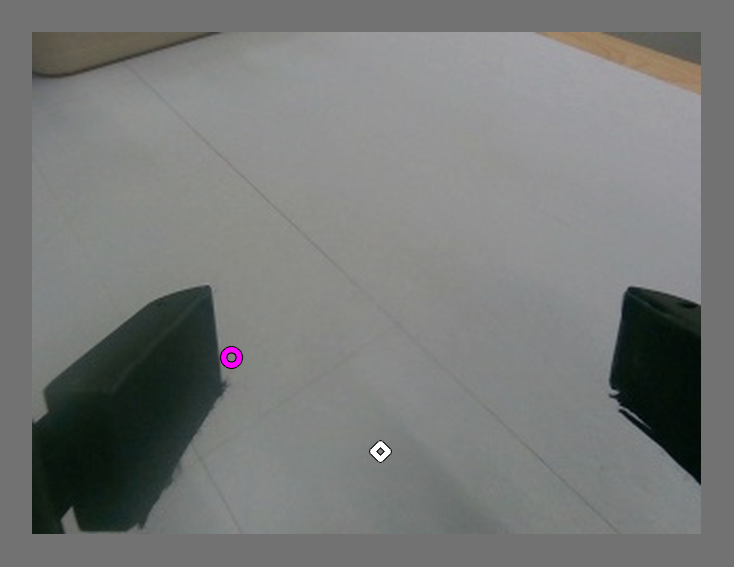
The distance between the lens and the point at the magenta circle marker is 19.1 cm.
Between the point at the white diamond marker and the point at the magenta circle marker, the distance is 7.4 cm.
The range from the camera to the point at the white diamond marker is 16.2 cm.
